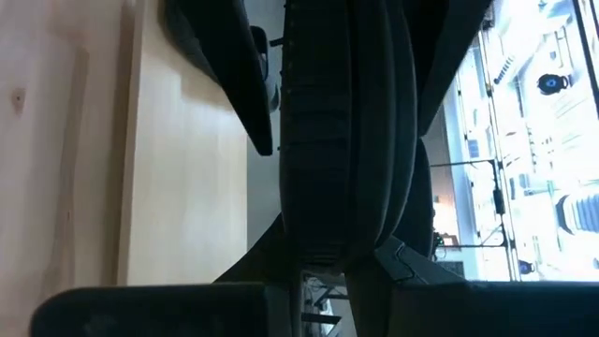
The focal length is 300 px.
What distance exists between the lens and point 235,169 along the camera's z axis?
0.43m

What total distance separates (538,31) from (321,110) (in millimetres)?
4634

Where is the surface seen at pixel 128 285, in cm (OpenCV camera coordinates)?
(-14.5, 10.3, 26.0)

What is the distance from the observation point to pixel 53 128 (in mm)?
256

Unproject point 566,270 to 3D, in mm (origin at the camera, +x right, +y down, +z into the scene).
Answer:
(2946, 1145, 3313)

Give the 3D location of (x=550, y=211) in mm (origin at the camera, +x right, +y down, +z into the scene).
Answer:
(2880, 518, 3440)

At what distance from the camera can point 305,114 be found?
60 millimetres

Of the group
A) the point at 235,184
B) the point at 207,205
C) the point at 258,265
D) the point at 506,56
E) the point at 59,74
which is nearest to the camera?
the point at 258,265

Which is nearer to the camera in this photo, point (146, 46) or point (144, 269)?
point (144, 269)

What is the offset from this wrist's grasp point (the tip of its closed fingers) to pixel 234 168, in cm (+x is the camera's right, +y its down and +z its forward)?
(-9.9, -1.4, 31.6)

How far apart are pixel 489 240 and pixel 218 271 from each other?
4.02 metres

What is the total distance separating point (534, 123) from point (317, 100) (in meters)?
4.52

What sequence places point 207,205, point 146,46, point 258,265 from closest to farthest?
1. point 258,265
2. point 146,46
3. point 207,205

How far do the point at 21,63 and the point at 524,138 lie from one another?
14.762 feet

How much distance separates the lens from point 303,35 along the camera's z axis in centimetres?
6.4

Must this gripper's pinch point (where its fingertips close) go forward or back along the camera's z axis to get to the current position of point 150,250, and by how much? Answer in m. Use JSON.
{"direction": "forward", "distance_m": 0.174}

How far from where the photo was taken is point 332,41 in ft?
0.21

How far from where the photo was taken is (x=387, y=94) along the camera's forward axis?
0.198ft

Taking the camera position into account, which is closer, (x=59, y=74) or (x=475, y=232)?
(x=59, y=74)

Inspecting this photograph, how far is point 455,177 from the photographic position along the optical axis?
3.76 m

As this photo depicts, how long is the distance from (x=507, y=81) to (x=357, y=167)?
181.24 inches

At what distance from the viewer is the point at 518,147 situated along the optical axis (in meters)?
3.69

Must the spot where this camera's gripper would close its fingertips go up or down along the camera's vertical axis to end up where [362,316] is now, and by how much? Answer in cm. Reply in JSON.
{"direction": "down", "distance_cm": 2.0}

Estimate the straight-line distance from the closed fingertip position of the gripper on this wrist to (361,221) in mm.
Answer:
49

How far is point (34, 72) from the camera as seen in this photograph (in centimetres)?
24.7

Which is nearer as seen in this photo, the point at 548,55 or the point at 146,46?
the point at 146,46
